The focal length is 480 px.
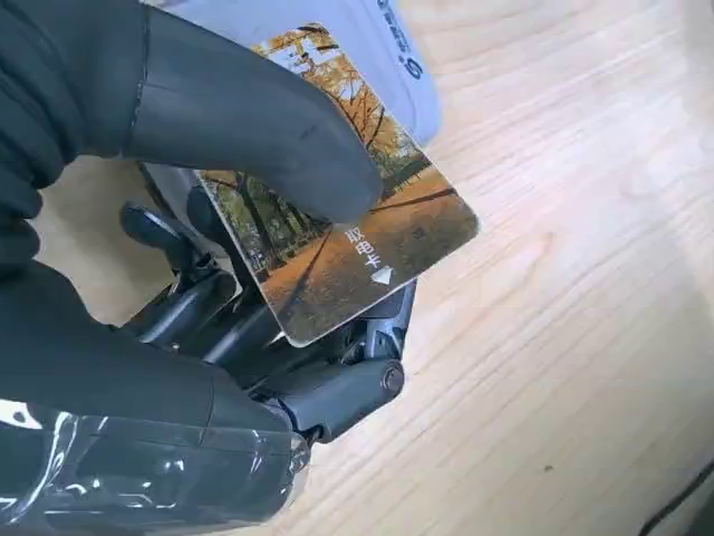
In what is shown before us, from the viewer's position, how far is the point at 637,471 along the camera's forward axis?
0.310 m

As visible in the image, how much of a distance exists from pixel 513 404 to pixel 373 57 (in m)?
0.191

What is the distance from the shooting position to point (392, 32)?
8.41 inches

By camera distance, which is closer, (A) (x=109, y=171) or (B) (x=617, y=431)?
(A) (x=109, y=171)

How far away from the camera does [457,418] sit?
0.243 meters

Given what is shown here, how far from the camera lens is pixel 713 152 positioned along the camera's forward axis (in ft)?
1.191

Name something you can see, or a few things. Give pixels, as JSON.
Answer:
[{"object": "card", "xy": [351, 239]}]

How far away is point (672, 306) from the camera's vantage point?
334 mm

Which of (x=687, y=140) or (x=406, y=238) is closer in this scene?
(x=406, y=238)

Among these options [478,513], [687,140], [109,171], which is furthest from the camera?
[687,140]

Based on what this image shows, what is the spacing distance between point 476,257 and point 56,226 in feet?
0.614

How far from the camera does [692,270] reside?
1.136 ft

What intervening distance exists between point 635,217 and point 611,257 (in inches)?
1.47

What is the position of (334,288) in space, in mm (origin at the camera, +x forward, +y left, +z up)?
(122, 6, -5)

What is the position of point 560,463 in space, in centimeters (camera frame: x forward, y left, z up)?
(27.8, -11.9, -11.5)

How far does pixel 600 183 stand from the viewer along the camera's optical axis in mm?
301

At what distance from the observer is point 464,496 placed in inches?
9.58

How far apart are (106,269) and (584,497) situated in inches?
11.36
